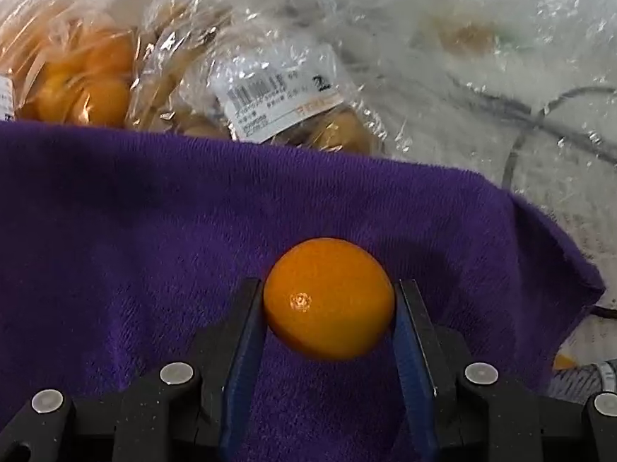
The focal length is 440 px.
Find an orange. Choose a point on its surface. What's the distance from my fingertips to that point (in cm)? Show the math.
Where the fingertips would meet: at (332, 300), depth ≈ 12.9 cm
Orange: at (329, 297), depth ≈ 10.0 cm
Forward = object depth - fingertip depth = 10.0 - 12.9 = -2.9 cm
Right of the fingertips ≈ -0.1 cm
Down from the fingertips ≈ -0.9 cm
Distance = √(forward² + right² + down²) = √((-2.9)² + (-0.1)² + (-0.9)²) = 3.0 cm
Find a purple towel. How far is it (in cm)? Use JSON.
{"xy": [66, 259], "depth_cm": 16.3}
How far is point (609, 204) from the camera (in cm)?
17.4
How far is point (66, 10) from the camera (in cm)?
21.0
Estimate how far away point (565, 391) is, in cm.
12.7
